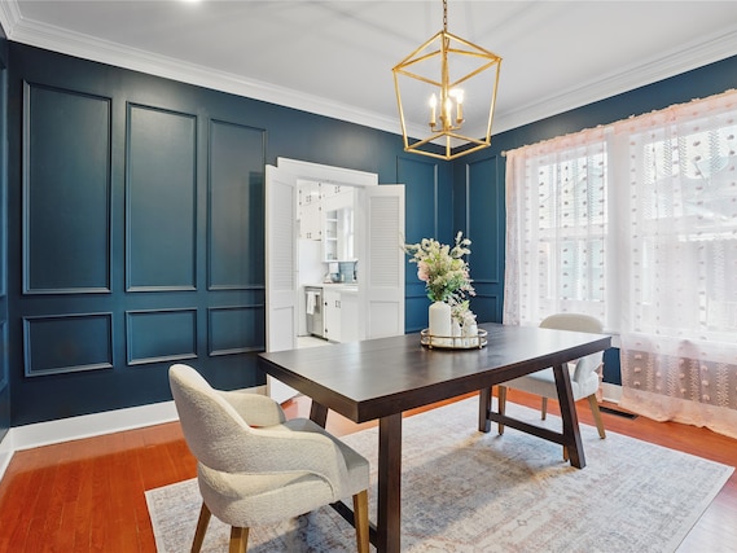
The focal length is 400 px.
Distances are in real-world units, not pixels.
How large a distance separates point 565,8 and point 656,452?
292 centimetres

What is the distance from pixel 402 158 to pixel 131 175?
2730mm

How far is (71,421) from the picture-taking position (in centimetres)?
294

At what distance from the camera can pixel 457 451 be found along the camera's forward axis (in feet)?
8.59

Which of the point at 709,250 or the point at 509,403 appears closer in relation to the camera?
the point at 709,250

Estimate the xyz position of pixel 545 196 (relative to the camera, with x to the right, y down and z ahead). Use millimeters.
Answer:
(1796, -811, 3986)

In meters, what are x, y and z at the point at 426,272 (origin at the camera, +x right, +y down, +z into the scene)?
(0.32, -0.02, 2.20)

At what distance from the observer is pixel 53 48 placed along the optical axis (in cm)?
289

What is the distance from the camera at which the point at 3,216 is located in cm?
268

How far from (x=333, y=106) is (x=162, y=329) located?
8.55ft

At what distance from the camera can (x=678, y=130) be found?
3.05 m

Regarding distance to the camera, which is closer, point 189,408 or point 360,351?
point 189,408

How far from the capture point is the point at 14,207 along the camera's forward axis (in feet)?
9.08

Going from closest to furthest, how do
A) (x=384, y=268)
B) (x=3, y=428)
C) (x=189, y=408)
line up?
(x=189, y=408) → (x=3, y=428) → (x=384, y=268)

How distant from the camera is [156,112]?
3.23 meters

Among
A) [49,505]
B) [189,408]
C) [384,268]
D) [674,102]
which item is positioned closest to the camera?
[189,408]

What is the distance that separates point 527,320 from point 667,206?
1612 mm

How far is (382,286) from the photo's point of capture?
4.25 m

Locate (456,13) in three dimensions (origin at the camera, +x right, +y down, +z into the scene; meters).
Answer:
(0.57, -1.71, 2.58)

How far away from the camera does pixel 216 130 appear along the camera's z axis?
3.48m

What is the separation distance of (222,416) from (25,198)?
262 centimetres

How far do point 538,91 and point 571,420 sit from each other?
9.92 ft

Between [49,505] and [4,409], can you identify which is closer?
[49,505]
